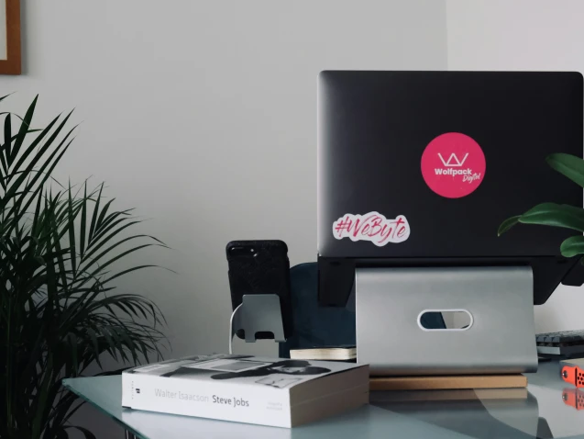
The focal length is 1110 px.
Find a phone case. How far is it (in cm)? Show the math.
Position in the image: (260, 275)
Edge pixels: (246, 241), (286, 336)
Size in the image = sqrt((286 - 246)^2 + (336 - 241)^2) = 103 px
Actual size: about 12.4 cm
Depth = focal length * actual size / size in the image = 1110 * 12.4 / 103 = 133.6 cm
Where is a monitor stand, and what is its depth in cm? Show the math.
Position in the image: (443, 294)
Edge pixels: (357, 320), (533, 321)
Size in the image = sqrt((533 - 357)^2 + (321 - 320)^2) = 176 px
Actual size: about 19.9 cm
Depth = focal length * actual size / size in the image = 1110 * 19.9 / 176 = 125.5 cm
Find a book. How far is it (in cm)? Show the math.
Position in the image: (247, 388)
Edge pixels: (122, 388), (368, 389)
Size in the image = sqrt((368 - 122)^2 + (389 - 388)^2) = 246 px
Actual size: about 25.2 cm
Depth = focal length * actual size / size in the image = 1110 * 25.2 / 246 = 113.7 cm
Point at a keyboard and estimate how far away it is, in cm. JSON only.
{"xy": [566, 343], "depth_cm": 153.8}
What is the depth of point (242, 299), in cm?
133.8
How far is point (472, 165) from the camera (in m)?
1.248
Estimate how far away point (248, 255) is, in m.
1.325
